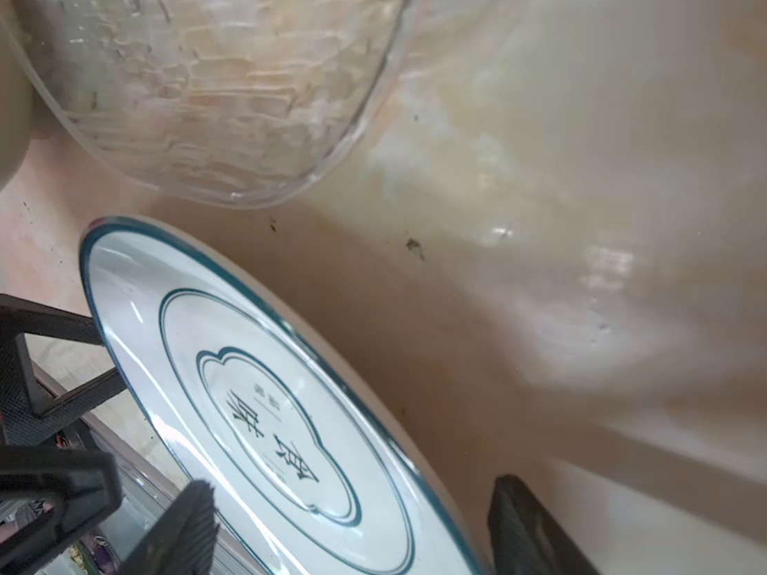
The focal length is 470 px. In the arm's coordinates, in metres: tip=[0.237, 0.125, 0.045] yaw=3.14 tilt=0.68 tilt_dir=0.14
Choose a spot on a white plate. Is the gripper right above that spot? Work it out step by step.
White plate: at (261, 411)
Going straight down, the gripper lands at: (385, 449)
Error right in the image ≈ -0.052 m
Error up in the image ≈ -0.034 m, after correcting for the viewing angle (in raw pixels, the point is above the landing spot)
Image right, in the arm's axes = (cos(yaw), sin(yaw)) = (cos(3.14), sin(3.14)) = (-1.000, 0.002)
Image up, in the arm's axes = (-sin(yaw), cos(yaw)) = (-0.002, -1.000)
Move = error right * image right + error up * image up = -0.052 * (-1.000, 0.002) + (-0.034) * (-0.002, -1.000) = (0.052, 0.034) m
New position = tip + move = (0.237, 0.125) + (0.052, 0.034) = (0.289, 0.159) m
Distance to move = sqrt(0.052^2 + 0.034^2) = 0.062 m
Lined up (within 0.02 m)? 0.062 >= 0.02, so no
